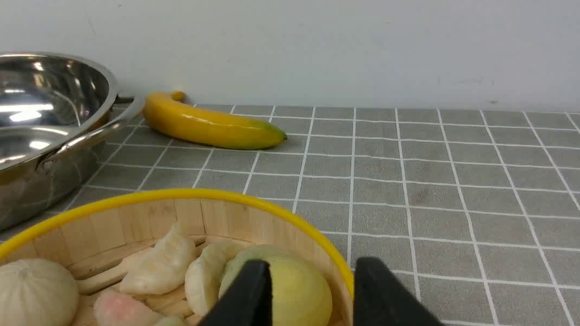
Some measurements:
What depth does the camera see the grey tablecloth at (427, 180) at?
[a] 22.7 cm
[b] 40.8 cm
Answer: [b] 40.8 cm
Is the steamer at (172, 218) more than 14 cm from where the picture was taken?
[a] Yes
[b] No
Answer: [a] Yes
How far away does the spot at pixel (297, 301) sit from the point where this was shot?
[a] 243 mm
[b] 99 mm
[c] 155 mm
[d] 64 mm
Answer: [a] 243 mm
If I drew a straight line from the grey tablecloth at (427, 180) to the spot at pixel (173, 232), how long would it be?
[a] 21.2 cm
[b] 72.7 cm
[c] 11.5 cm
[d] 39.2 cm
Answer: [a] 21.2 cm
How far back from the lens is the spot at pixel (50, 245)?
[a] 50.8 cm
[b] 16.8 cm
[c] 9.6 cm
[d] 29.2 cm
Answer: [d] 29.2 cm
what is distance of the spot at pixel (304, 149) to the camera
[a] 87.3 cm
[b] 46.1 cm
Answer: [b] 46.1 cm
